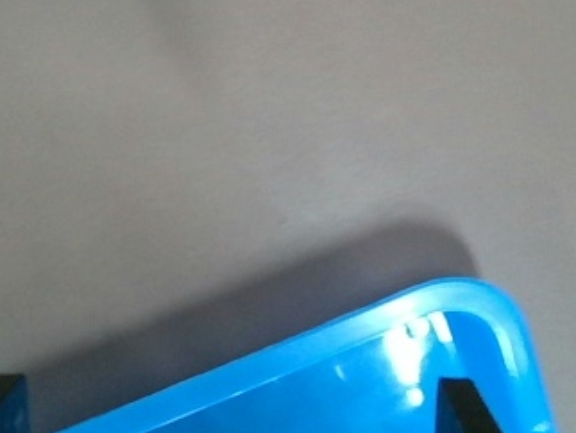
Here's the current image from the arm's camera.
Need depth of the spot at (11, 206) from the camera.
265 mm
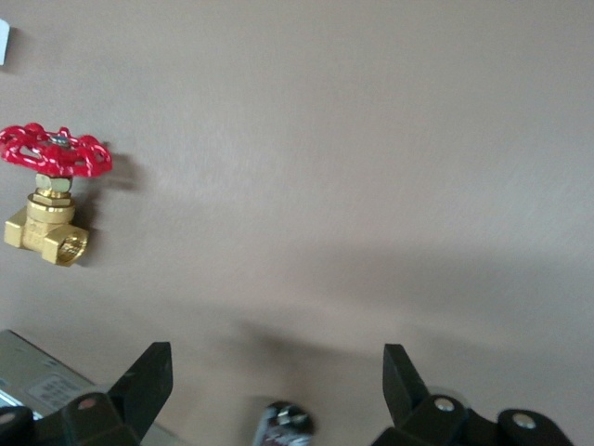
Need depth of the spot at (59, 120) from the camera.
219 mm
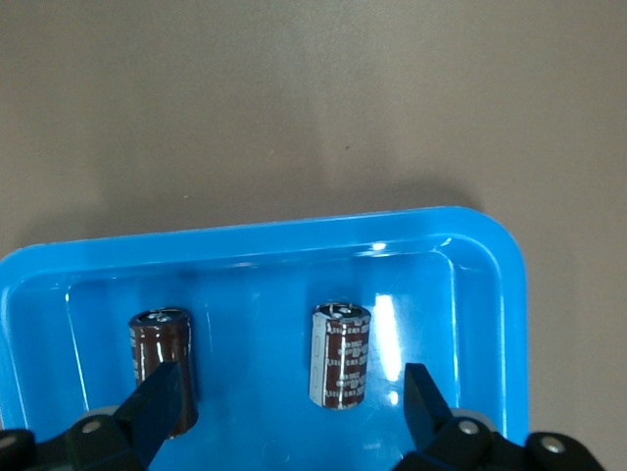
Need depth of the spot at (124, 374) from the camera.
217 mm
